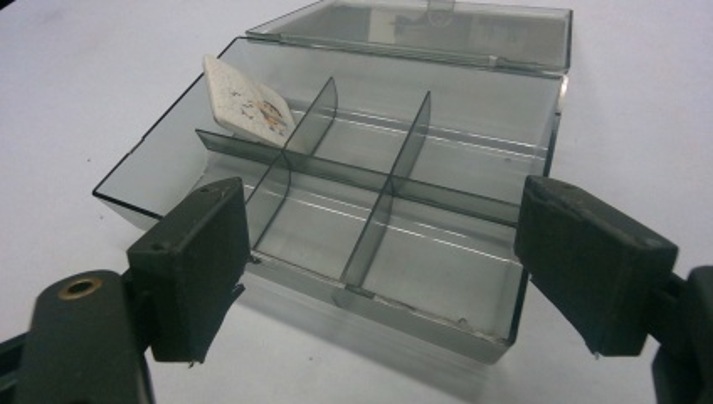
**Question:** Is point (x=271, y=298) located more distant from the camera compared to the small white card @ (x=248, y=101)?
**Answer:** No

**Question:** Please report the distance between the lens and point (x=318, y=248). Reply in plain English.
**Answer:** Depth: 17.9 cm.

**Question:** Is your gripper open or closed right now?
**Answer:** My gripper is open, with its fingers spread wide apart.

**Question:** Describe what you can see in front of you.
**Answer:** An open container with dividers and a raised lid sits on a pale, plain surface. A thin, whitish square piece with dark and brownish markings leans in one of its back compartments. My two dark gripper fingers are visible on either side of the view.

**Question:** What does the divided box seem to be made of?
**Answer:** It seems to be made of clear, grey-tinted plastic.

